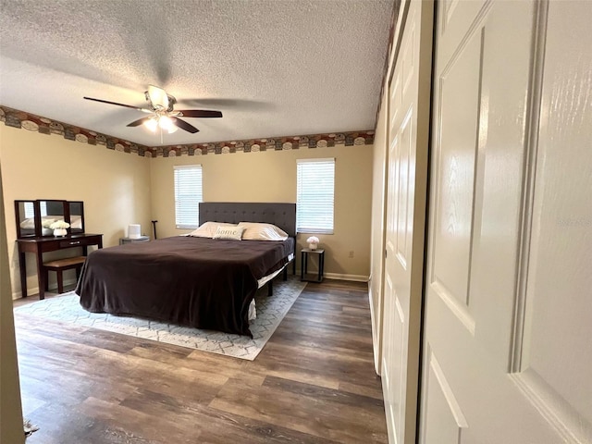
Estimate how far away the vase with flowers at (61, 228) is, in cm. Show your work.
Edge pixels: (49, 226), (70, 226)
Real size ≈ 29.5 cm
Size in pixels = 70 - 49 = 21 px
Focal length ≈ 250 px
Distance from the camera = focal length · real size / size in pixels = 250 · 29.5 / 21 = 351.2 cm
